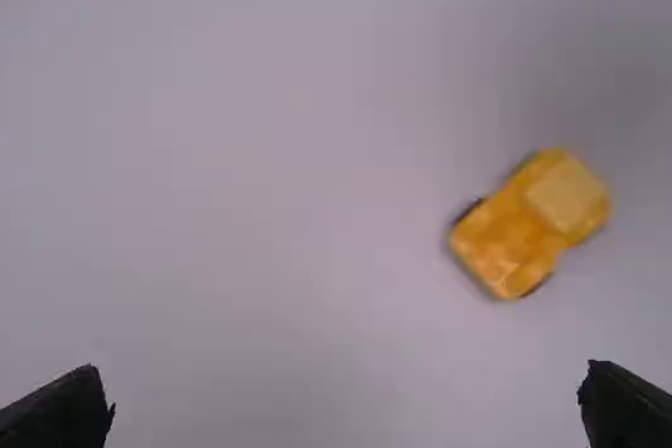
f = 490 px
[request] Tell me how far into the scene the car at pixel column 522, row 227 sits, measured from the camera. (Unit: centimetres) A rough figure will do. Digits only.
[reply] 29
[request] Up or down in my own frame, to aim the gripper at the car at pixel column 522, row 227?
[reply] down
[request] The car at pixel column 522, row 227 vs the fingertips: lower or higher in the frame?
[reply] higher
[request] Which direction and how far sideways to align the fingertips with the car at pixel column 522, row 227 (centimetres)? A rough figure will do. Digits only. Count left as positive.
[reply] -10
